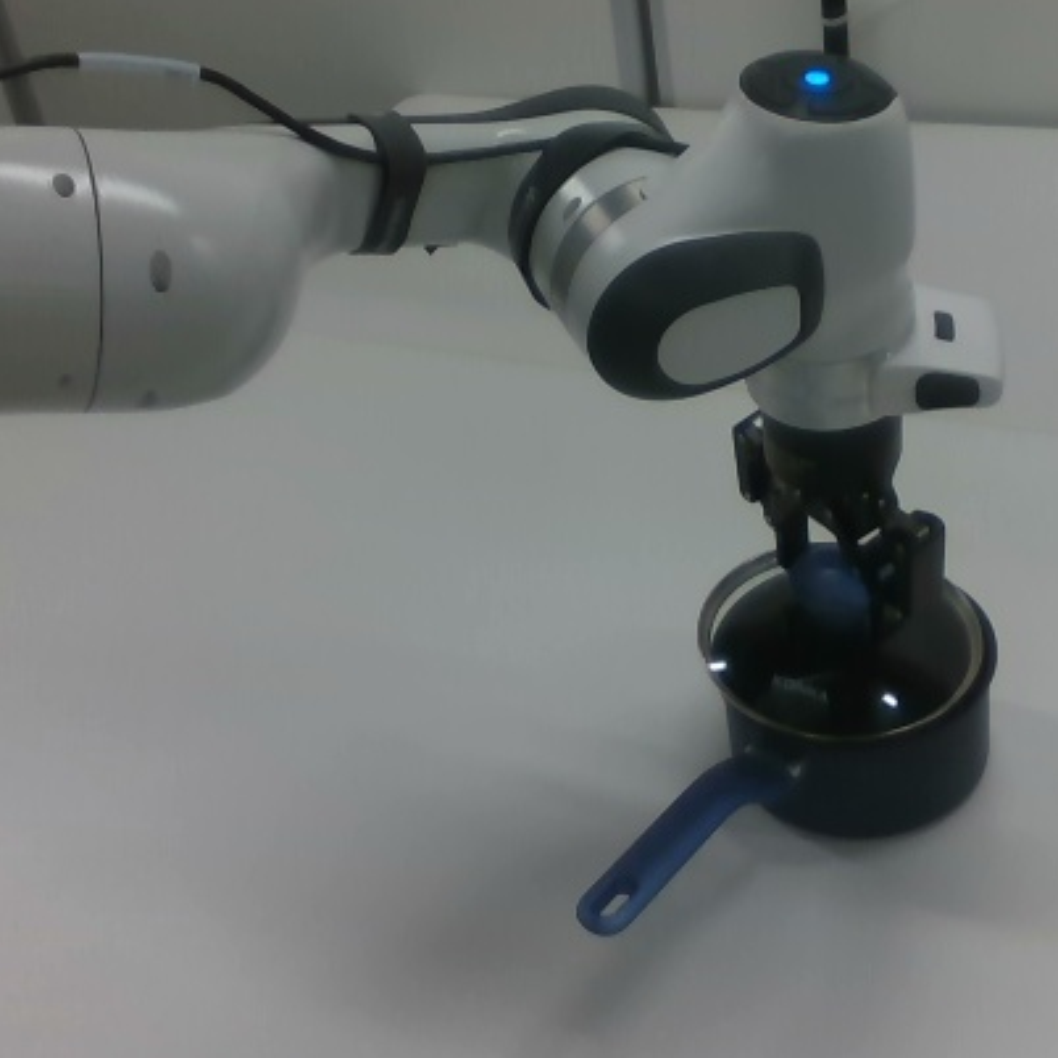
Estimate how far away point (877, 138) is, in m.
0.699
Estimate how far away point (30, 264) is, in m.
0.566
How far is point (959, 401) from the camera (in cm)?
79.3
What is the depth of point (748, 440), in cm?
91.4
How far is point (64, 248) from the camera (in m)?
0.571
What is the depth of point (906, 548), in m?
0.837
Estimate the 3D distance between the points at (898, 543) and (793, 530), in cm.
12.1
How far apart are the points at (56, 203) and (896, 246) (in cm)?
36.9
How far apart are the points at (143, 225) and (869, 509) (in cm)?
42.4
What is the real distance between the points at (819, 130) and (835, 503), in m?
0.250
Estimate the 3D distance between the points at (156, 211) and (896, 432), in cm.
40.7
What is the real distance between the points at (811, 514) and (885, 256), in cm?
20.8
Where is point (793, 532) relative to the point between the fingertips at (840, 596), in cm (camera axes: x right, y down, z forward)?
-2.7, -3.7, 0.6
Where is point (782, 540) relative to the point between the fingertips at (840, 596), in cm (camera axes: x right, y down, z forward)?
-3.4, -3.3, 0.3
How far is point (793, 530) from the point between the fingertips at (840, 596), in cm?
4.8
